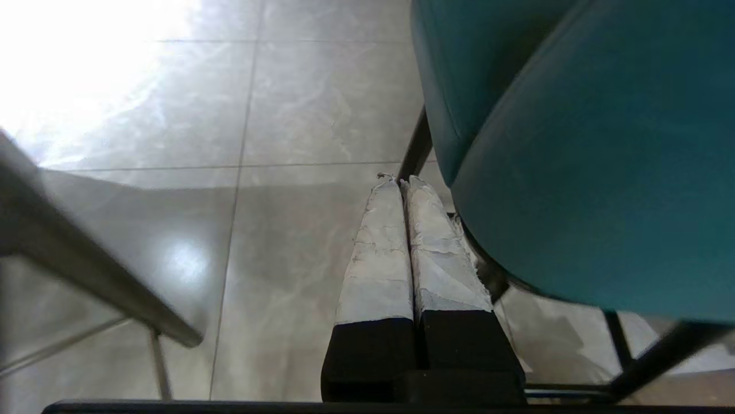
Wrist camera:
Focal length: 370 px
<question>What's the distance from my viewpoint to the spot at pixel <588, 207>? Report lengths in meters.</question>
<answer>It's about 0.160 meters away.</answer>
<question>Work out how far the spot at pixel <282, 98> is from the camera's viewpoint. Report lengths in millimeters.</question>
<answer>It's 1144 millimeters away.</answer>
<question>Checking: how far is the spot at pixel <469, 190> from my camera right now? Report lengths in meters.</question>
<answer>It's 0.239 meters away.</answer>
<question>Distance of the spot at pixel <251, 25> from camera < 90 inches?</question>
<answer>Yes.</answer>
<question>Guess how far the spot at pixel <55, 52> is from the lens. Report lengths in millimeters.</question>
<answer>Estimated at 1189 millimeters.</answer>
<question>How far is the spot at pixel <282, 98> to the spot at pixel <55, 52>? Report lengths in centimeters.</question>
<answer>Just about 76.1 centimeters.</answer>
